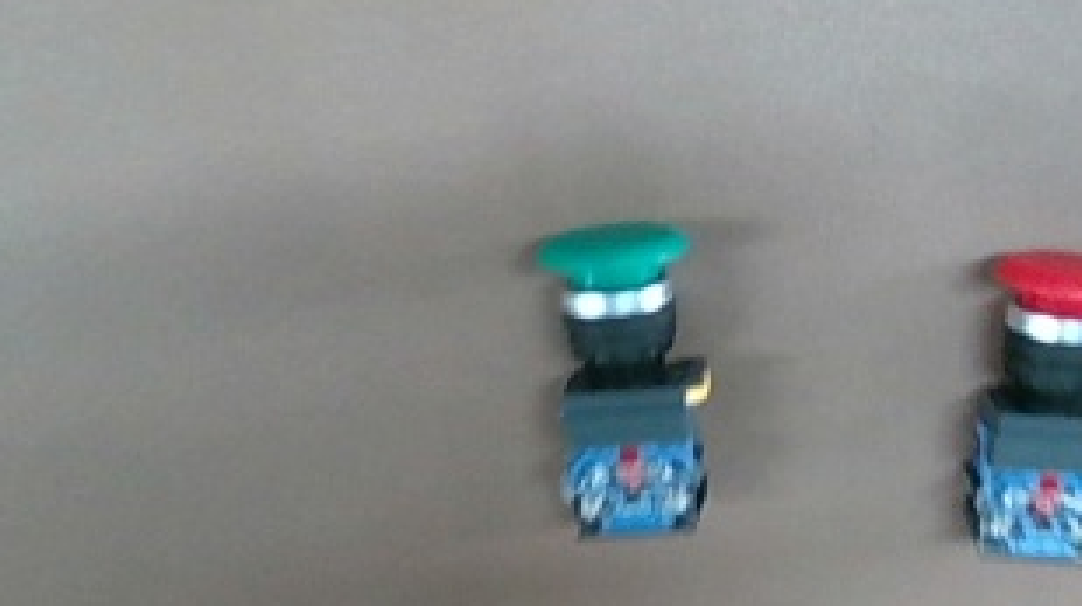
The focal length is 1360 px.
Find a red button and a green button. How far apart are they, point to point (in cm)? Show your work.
Red button: pixel (1052, 281), depth ≈ 33.4 cm
Green button: pixel (632, 253), depth ≈ 33.3 cm
Offset in the image plane ≈ 10.4 cm
Depth offset = 33.4 − 33.3 = 0.1 cm
Straight-line distance = √(offset in the image plane² + depth offset²) = √(10.4² + 0.1²) = 10.4 cm
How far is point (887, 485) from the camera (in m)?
0.380
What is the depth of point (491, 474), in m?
0.381
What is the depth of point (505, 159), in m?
0.353
